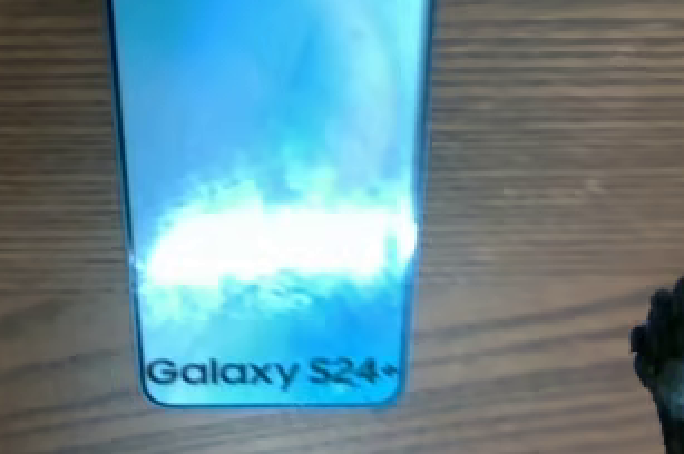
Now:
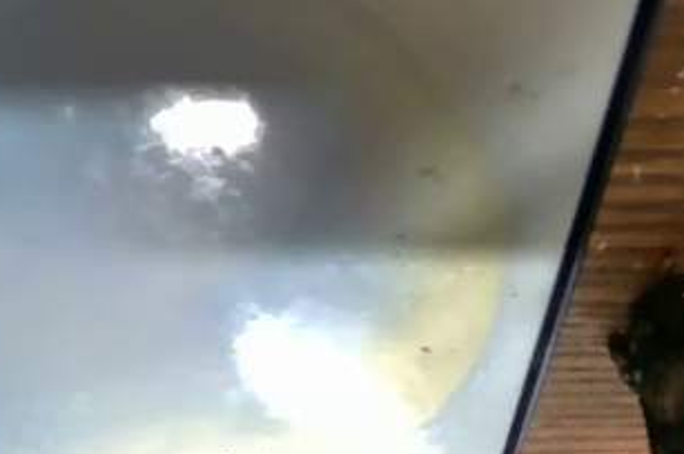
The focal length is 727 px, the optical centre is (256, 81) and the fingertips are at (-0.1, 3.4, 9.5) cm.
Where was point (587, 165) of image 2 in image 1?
[425, 34]
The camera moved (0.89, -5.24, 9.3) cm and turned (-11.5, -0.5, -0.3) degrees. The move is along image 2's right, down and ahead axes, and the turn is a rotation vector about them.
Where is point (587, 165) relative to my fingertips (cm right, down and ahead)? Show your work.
In image 1: (425, 34)
Lens distortion: small
Without the rotation = (425, 34) rotated by (11.5, 0.5, 0.3) degrees = (438, -116)
Shift in y = -116 - 165 = -281 px
Pixels from centre = -116 - 81 = -197 px
Depth = (focal length · move down - pixels from centre · move ahead) / shift = (727 · (-5.24) - (-197) · 9.3) / (-281) = (-3809.48 - (-1832.1)) / (-281) = -1977.38 / (-281) = 7.0 cm
Right of the camera = (x - centre x) · depth / focal length = (587 - 256) · 7.0 / 727 = 3.2 cm
Down from the camera = (y - centre y) · depth / focal length = (165 - 81) · 7.0 / 727 = 0.8 cm
Offset = (right, down, depth) - fingertips = (3.2, 0.8, 7.0) - (-0.1, 3.4, 9.5) = (3.3, -2.6, -2.5) cm
Between the fingers? no
